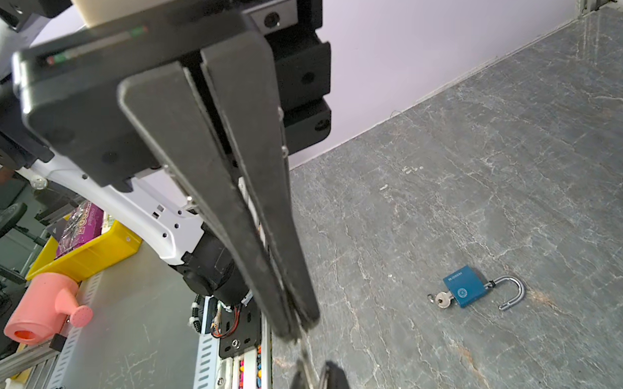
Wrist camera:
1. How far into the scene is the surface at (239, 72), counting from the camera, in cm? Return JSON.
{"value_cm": 9.9}
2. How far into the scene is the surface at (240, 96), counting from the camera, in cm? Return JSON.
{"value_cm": 9.9}
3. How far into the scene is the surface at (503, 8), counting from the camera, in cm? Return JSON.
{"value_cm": 63.3}
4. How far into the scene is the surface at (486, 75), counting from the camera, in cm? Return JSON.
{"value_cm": 63.3}
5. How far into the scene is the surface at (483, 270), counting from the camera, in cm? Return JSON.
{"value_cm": 41.4}
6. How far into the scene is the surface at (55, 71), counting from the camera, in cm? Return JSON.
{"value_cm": 9.9}
